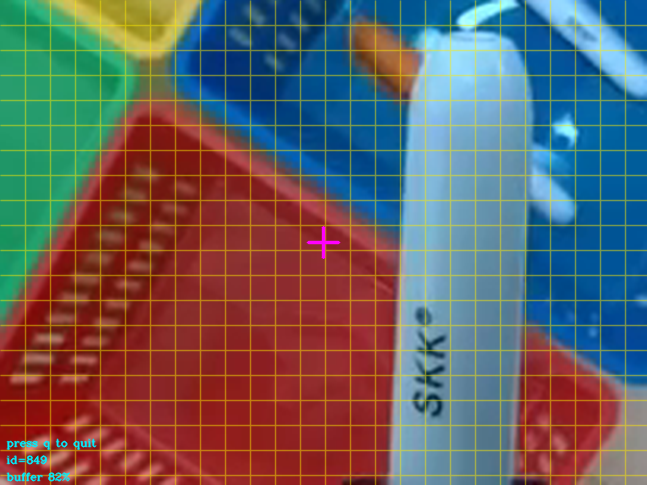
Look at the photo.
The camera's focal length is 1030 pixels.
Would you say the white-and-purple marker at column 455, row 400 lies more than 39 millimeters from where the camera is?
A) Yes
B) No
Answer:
A
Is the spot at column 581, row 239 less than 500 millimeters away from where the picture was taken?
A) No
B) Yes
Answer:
B
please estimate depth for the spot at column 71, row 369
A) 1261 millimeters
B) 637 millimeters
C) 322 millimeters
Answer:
C
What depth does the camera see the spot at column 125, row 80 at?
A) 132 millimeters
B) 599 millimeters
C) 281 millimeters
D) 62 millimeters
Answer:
C
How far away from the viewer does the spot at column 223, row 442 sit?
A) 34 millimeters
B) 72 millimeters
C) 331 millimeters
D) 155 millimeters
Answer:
C
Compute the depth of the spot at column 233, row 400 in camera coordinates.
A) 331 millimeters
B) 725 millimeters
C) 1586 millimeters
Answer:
A
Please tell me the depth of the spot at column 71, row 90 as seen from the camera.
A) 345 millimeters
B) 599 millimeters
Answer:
A
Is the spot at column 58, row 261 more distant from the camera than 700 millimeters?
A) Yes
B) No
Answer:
B
